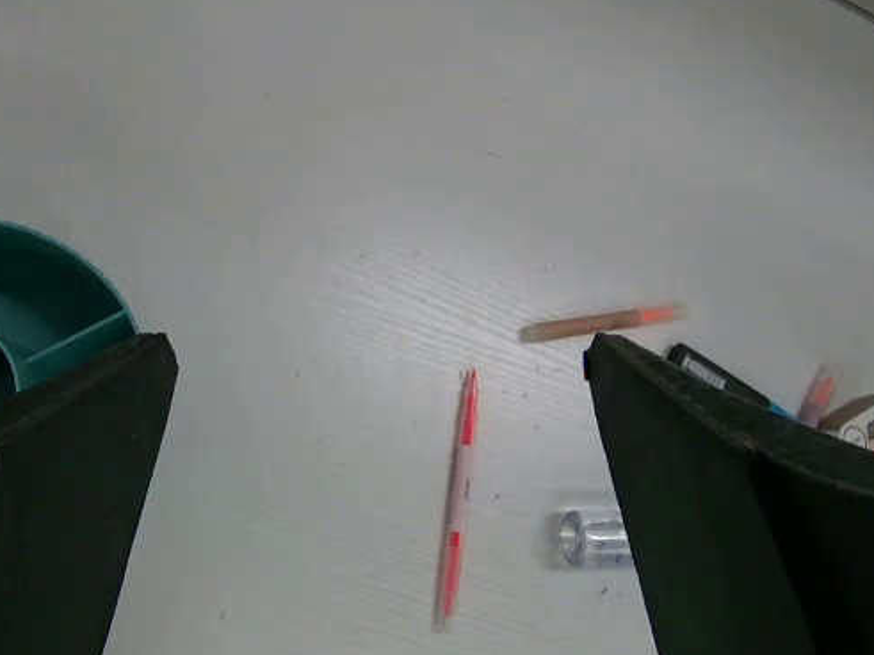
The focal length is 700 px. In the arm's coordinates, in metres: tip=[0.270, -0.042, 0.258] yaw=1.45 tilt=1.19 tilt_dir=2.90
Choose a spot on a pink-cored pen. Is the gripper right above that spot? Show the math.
Pink-cored pen: at (467, 413)
Going straight down, the gripper lands at: (266, 425)
Offset right in the picture ≈ 0.117 m
Offset up in the picture ≈ 0.008 m
Picture right, in the arm's axes = (cos(yaw), sin(yaw)) = (cos(1.45), sin(1.45)) = (0.121, 0.993)
Picture up, in the arm's axes = (-sin(yaw), cos(yaw)) = (-0.993, 0.121)
Move = offset right × picture right + offset up × picture up = 0.117 × (0.121, 0.993) + 0.008 × (-0.993, 0.121) = (0.006, 0.117) m
New position = tip + move = (0.270, -0.042) + (0.006, 0.117) = (0.276, 0.075) m
Distance to move = √(0.006² + 0.117²) = 0.117 m
Lined up (within 0.02 m)? 0.117 ≥ 0.02, so no
